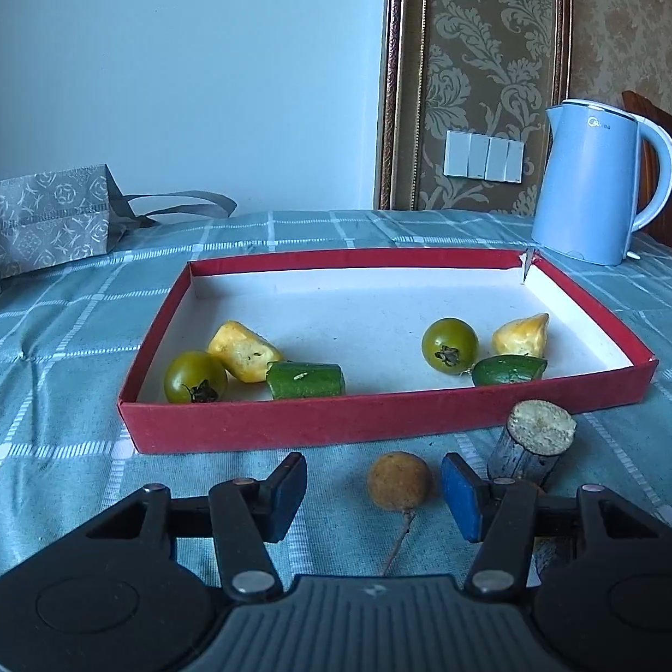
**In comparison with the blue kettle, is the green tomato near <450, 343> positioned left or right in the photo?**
left

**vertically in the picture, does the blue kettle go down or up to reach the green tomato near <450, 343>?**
down

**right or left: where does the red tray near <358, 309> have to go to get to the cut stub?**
right

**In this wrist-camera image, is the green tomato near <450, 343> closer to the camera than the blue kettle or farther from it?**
closer

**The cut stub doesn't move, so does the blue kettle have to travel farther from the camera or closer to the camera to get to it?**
closer

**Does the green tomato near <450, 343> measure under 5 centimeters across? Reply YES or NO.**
YES.

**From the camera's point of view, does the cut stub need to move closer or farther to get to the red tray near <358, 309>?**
farther

